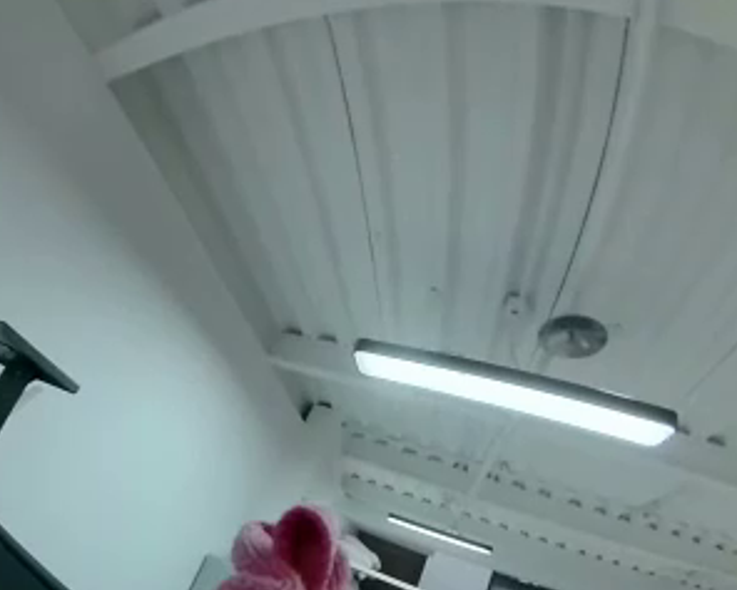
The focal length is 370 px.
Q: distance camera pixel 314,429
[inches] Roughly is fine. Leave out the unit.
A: 107
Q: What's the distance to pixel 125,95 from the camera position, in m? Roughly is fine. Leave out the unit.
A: 1.17
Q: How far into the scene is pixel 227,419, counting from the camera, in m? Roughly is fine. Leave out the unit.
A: 1.80
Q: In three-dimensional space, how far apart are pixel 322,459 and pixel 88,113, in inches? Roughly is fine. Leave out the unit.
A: 100
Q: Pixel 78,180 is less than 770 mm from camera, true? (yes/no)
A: no
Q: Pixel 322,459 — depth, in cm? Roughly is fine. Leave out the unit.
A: 265
